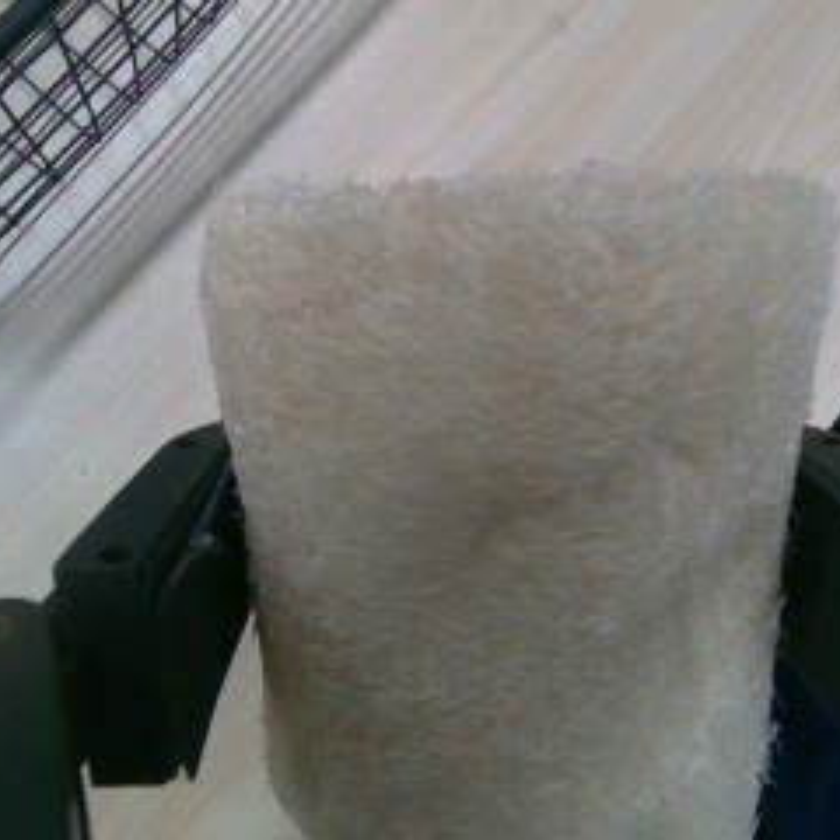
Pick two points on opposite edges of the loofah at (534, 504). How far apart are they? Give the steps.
Real size ~ 5.4 cm
Edge pixels: (246, 504), (785, 504)
Size in pixels = 785 - 246 = 539 px
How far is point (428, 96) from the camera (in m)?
0.203
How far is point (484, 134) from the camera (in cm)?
20.8
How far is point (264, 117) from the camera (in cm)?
19.1
